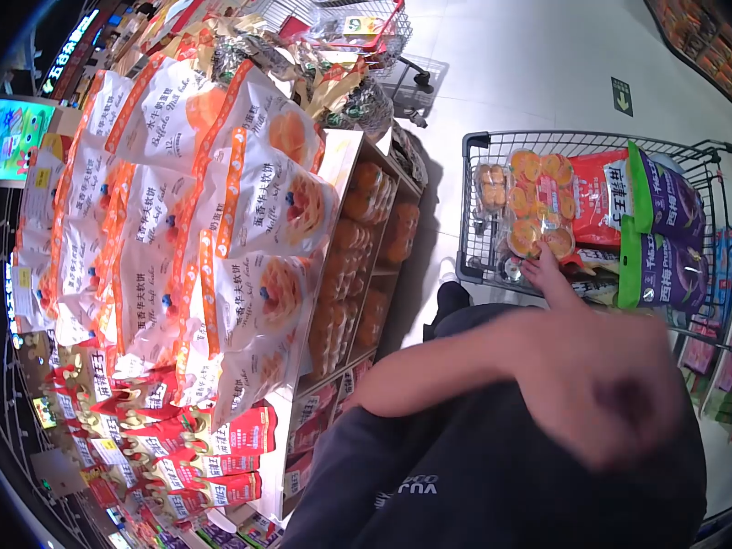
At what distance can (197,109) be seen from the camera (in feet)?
1.403

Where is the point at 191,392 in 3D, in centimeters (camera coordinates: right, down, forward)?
(-44.6, 29.4, 56.7)

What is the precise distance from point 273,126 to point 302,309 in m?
0.448

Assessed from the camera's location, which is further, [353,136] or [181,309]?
[353,136]

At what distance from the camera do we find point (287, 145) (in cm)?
59.9

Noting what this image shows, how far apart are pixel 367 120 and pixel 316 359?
0.760 meters

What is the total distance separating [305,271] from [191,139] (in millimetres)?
422

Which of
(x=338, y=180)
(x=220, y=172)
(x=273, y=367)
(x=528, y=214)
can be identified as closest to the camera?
(x=220, y=172)

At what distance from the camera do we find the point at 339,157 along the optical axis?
2.258 ft

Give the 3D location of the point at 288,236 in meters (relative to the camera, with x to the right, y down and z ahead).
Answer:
(-0.167, -0.081, 0.591)

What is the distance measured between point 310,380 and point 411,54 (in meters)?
1.853

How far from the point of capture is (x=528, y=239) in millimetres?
565

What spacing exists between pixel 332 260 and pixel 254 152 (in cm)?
43.0

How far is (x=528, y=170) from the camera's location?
553 mm

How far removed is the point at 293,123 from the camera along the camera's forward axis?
1.949 ft

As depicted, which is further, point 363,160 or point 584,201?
point 363,160

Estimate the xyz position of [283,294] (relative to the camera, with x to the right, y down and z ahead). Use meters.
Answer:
(-0.189, 0.045, 0.622)

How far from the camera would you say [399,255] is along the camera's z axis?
124.5 cm

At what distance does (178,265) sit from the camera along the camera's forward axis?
1.586ft

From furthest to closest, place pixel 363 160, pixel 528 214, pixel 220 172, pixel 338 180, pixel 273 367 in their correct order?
pixel 363 160 → pixel 338 180 → pixel 273 367 → pixel 528 214 → pixel 220 172

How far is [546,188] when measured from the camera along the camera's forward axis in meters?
0.545

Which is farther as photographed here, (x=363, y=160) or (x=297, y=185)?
(x=363, y=160)

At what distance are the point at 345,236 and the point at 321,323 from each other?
28.0cm
